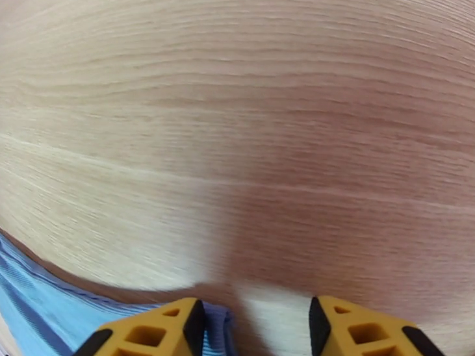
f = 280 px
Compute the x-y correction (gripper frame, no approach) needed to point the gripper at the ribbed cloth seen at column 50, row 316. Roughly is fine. It needs 16 centimeters to the left and 8 centimeters down.
